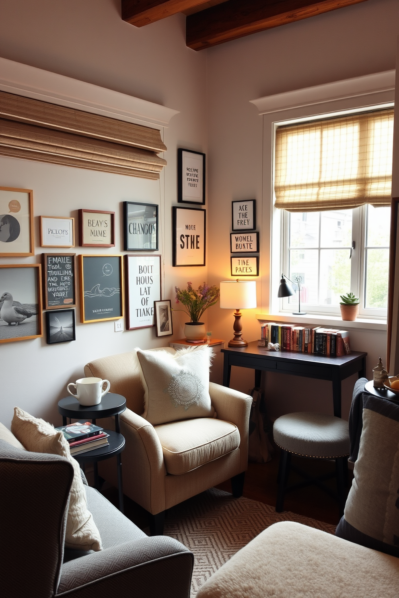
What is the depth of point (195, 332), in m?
3.592
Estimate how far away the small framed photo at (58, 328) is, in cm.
286.9
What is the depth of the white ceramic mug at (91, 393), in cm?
242.6
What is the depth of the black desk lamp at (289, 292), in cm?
340.2
